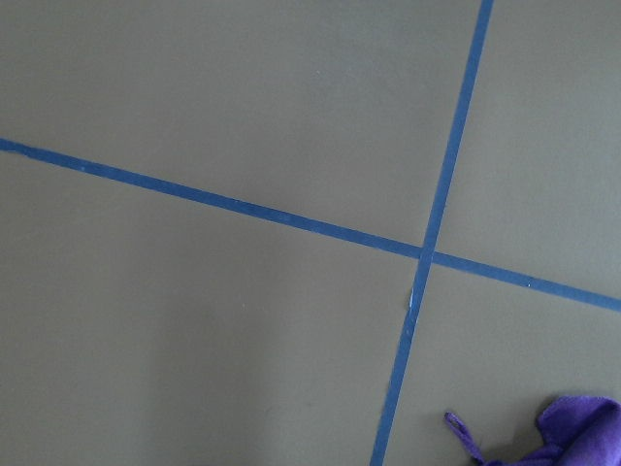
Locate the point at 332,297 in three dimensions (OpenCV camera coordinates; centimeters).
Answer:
(1.7, 5.3, 36.1)

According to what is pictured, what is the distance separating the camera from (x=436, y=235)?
0.366 meters

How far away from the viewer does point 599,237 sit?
37.0 centimetres

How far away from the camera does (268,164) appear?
1.202ft

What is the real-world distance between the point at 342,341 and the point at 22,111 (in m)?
0.320

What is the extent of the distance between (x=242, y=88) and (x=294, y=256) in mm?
145

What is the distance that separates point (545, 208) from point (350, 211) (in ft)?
0.530

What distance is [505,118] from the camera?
37.4 cm

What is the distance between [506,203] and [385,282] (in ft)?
0.393

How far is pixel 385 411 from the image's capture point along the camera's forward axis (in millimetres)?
356

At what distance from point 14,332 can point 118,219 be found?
0.119m

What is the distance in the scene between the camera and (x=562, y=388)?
1.187 feet

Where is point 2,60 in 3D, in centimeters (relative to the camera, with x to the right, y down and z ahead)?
(-25.5, -14.1, 36.7)

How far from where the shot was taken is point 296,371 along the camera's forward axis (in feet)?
1.168

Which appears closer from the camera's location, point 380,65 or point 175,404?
point 175,404

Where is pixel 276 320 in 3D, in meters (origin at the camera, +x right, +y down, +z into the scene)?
(-0.028, 0.071, 0.358)

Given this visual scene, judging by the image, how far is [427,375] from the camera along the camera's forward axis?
14.13 inches

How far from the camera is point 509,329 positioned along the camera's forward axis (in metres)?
0.363

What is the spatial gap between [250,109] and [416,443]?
30.0 cm
